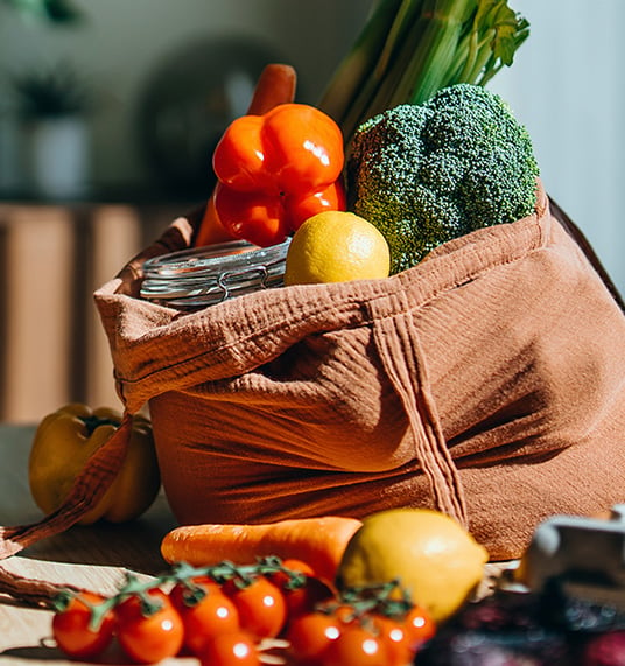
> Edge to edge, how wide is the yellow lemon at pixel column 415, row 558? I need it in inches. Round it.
2 inches
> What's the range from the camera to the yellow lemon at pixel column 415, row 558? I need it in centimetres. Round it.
93 centimetres
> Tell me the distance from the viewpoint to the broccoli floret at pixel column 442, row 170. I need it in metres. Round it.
1.14 metres
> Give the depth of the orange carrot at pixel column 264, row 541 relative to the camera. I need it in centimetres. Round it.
105 centimetres
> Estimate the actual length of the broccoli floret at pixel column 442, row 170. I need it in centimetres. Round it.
13 centimetres
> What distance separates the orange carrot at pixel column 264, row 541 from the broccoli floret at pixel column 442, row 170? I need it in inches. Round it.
11 inches
